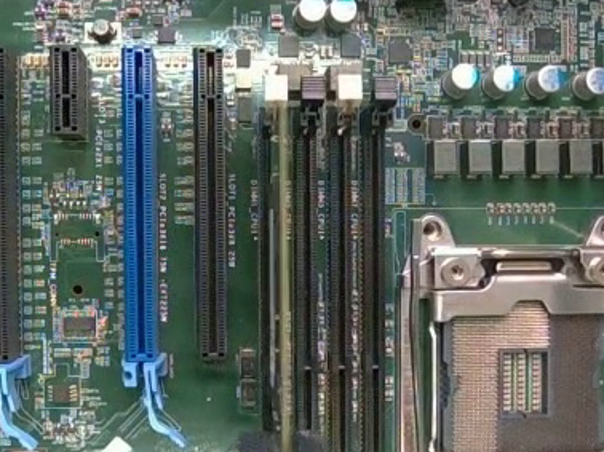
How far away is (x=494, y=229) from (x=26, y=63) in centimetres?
15.1

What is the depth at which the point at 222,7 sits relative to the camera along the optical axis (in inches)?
7.46

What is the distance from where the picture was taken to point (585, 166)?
19.8 cm

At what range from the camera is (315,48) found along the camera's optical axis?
19.3cm

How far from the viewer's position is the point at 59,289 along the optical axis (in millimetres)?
181

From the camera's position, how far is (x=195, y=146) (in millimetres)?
185

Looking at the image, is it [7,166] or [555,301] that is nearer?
[7,166]

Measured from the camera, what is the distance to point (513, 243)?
7.92 inches

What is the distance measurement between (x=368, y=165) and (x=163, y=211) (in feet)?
0.206

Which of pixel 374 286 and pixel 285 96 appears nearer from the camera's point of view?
pixel 285 96

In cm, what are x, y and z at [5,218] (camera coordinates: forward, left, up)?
(17.5, 8.6, 0.2)

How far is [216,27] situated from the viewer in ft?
0.620

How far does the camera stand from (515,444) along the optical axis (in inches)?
7.78

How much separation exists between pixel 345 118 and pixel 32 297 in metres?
0.106

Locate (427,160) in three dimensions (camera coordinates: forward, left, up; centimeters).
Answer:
(19.7, -3.8, 2.0)

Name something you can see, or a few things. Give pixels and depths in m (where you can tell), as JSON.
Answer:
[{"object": "ram", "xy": [283, 281]}, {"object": "empty processor socket", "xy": [523, 363], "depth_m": 0.199}]

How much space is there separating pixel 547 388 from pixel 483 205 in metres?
0.060
